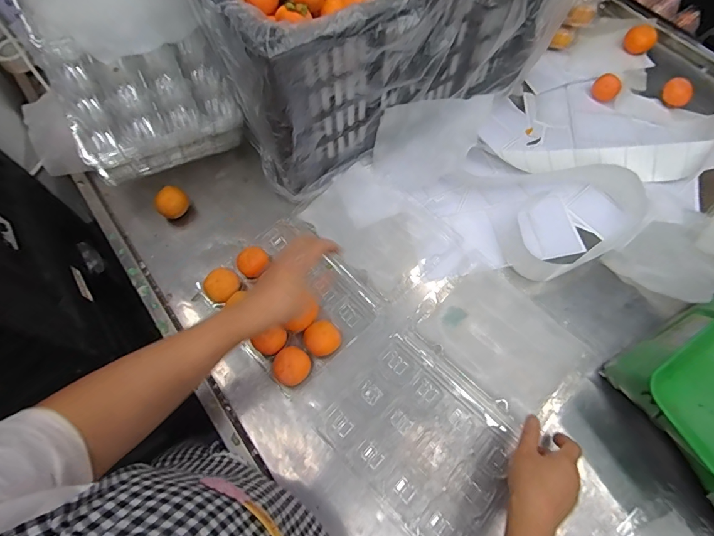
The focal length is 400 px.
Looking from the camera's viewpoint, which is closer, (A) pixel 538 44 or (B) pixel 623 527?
(B) pixel 623 527

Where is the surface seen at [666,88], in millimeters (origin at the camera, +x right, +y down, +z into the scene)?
(580, -337, 750)

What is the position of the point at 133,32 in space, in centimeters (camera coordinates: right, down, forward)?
(-32.3, -34.0, 57.9)

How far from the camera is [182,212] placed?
65.5cm

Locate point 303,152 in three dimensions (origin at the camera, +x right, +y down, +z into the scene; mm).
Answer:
(-78, -168, 583)

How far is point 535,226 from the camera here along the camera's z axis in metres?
0.666

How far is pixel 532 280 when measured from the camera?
0.644 meters

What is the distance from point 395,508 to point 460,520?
0.253ft

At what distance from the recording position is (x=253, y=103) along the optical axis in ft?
1.698

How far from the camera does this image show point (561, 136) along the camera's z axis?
2.422ft

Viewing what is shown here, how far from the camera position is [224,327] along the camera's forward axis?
16.66 inches

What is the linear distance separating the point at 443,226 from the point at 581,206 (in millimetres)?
241

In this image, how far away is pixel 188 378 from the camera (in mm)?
416

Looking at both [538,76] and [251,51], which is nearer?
[251,51]

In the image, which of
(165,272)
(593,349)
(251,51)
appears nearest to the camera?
(251,51)

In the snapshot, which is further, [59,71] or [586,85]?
[586,85]

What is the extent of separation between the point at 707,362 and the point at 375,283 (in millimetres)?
407

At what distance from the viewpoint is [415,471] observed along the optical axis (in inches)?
19.97

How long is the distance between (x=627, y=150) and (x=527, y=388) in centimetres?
46.9

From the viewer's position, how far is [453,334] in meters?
0.585

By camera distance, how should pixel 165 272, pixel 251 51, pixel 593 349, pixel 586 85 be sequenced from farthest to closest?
pixel 586 85, pixel 165 272, pixel 593 349, pixel 251 51

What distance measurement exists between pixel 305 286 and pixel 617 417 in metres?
0.449

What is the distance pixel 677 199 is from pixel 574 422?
431 mm
